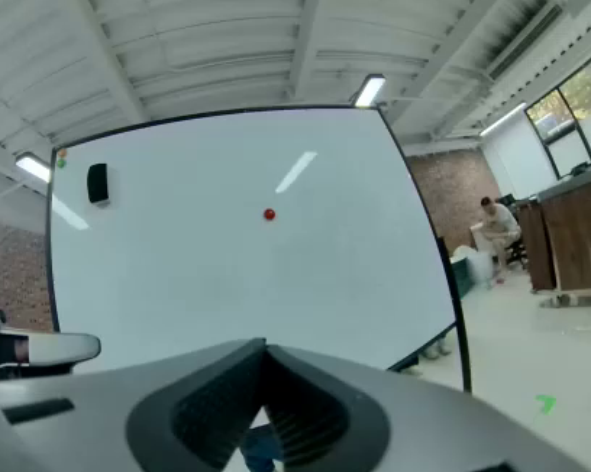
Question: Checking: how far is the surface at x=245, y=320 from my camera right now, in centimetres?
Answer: 51.1cm.

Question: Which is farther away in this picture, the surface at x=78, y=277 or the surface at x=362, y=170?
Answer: The surface at x=362, y=170.

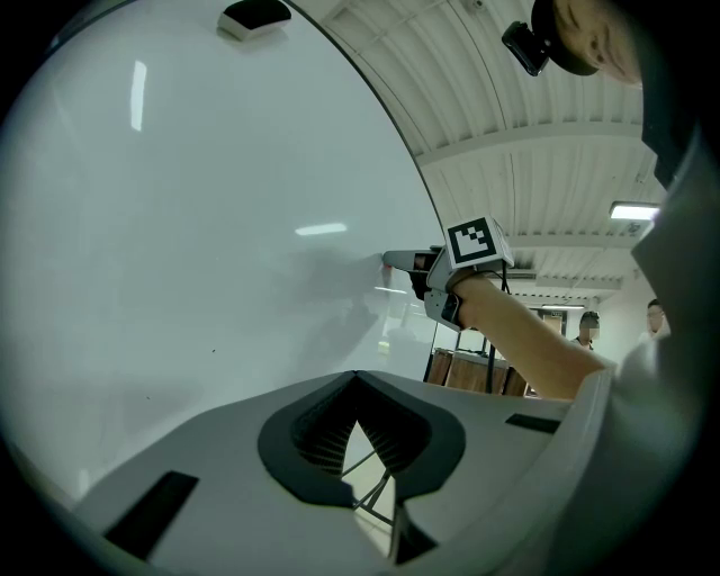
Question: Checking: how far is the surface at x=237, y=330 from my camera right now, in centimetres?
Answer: 13.8cm.

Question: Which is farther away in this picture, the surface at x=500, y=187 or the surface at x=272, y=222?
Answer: The surface at x=500, y=187.

